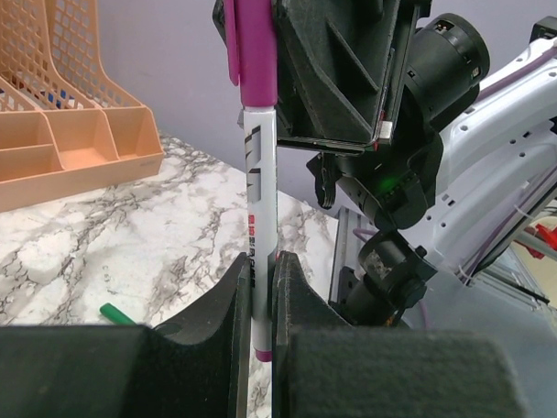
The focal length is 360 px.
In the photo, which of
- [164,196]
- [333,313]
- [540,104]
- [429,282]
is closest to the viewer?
[333,313]

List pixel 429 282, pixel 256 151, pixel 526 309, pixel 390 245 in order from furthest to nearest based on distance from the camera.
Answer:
pixel 526 309
pixel 429 282
pixel 390 245
pixel 256 151

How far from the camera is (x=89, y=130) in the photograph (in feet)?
1.669

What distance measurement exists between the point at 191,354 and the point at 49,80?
63.3cm

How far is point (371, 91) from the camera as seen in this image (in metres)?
0.156

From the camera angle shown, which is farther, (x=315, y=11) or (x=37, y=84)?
(x=37, y=84)

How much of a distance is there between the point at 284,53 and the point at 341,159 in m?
0.158

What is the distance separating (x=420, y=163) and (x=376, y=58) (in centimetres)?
14.3

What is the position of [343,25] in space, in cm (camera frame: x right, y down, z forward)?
(2.5, -7.2, 14.1)

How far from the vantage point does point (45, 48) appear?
20.80 inches

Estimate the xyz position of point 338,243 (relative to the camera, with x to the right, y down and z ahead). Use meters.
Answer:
(0.110, 0.063, 0.659)

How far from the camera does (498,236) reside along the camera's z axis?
0.694m

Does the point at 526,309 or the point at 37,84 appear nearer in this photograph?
the point at 37,84

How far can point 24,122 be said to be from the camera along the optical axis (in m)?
0.427

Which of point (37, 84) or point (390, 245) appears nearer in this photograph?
point (390, 245)

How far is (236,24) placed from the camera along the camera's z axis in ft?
0.320

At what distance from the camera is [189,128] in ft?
2.450

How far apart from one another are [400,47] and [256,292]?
14.7 centimetres

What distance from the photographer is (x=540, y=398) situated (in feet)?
1.763

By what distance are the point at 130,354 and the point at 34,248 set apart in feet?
1.417

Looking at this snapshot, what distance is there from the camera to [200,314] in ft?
0.276

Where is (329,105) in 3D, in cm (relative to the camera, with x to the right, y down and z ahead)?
(1.9, -3.9, 13.5)

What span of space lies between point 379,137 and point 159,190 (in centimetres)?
46.0
